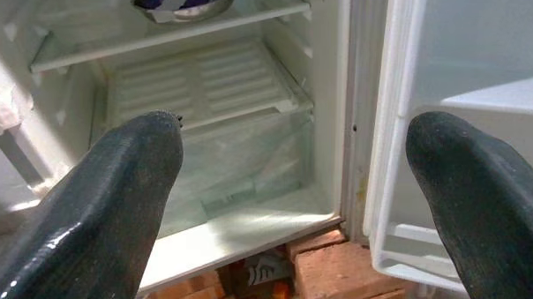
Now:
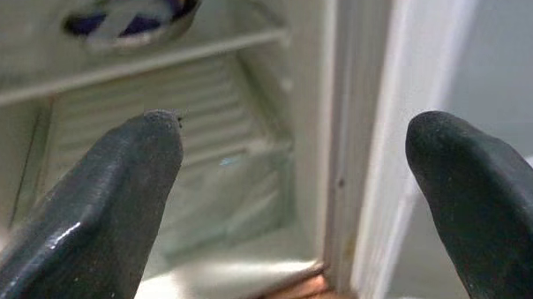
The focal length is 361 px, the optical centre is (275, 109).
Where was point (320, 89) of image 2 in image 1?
[337, 50]
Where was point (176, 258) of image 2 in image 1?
[213, 211]
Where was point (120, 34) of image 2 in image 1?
[180, 8]
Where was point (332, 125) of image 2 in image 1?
[347, 80]
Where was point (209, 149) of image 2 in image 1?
[244, 108]
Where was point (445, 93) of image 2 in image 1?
[428, 30]
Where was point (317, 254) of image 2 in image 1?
[334, 206]
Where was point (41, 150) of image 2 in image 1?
[105, 111]
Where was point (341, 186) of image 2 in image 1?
[354, 130]
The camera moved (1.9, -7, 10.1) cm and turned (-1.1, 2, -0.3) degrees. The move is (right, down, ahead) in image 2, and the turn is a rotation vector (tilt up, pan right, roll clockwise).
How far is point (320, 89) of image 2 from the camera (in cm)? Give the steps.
Same point in image 1: (337, 50)
Lens distortion: small
Corrected for the turn = (337, 50) rotated by (1.1, -2, 0.3) degrees = (325, 43)
Shift in y = 43 - 89 = -46 px
Pixels from centre = 43 - 109 = -66 px
Depth = (focal length * move down - pixels from centre * move ahead) / shift = (361 * (-7) - (-66) * 10.1) / (-46) = (-2527 - (-666.6)) / (-46) = -1860.4 / (-46) = 40.4 cm
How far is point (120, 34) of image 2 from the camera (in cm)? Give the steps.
Same point in image 1: (180, 8)
Lens distortion: small
Corrected for the turn = (180, 8) rotated by (1.1, -2, 0.3) degrees = (166, -1)
Shift in x = 166 - 120 = 46 px
Pixels from centre = 166 - 275 = -109 px
Depth = (focal length * move right - pixels from centre * move ahead) / shift = (361 * 1.9 - (-109) * 10.1) / 46 = (685.9 - (-1100.9)) / 46 = 1786.8 / 46 = 38.8 cm
